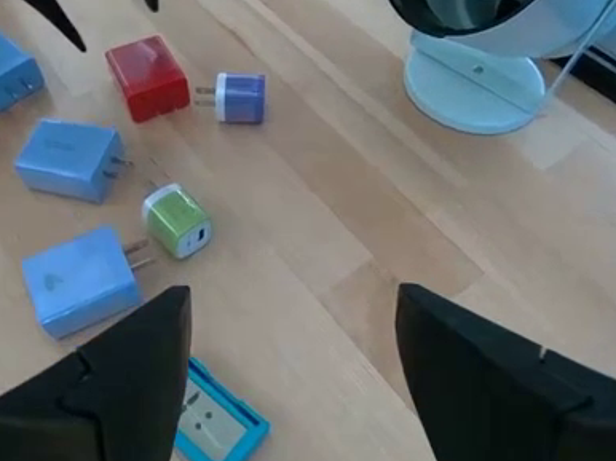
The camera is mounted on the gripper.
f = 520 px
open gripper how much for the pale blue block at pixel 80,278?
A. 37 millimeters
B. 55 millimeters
B. 55 millimeters
